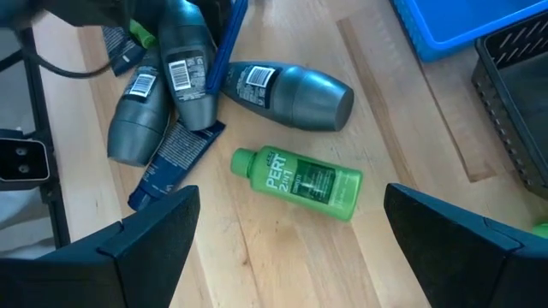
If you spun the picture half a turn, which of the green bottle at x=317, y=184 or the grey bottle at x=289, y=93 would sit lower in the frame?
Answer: the grey bottle
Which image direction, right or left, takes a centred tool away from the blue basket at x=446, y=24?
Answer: left
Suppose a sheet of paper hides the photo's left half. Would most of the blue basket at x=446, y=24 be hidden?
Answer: no
